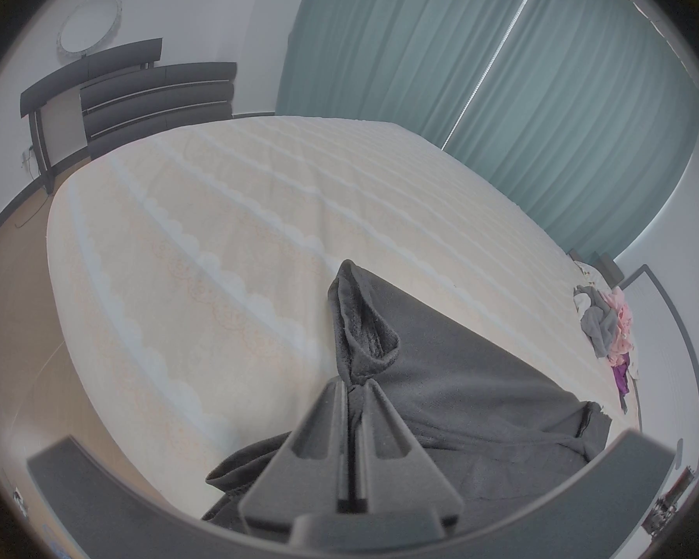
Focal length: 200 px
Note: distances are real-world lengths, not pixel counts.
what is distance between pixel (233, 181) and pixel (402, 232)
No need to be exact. 0.22 meters
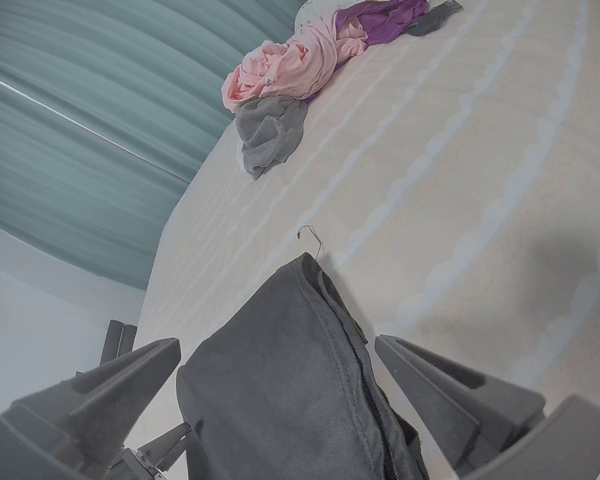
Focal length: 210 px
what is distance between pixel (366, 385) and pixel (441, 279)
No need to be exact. 0.08 meters
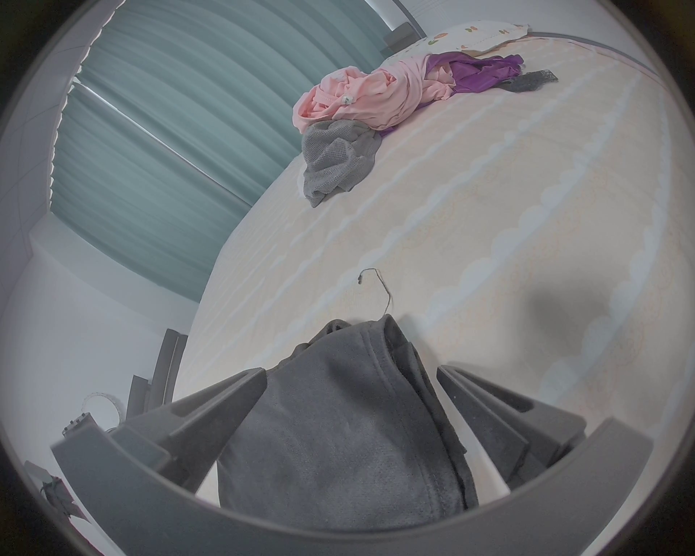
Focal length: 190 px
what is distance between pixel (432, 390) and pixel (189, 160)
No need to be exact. 1.78 meters
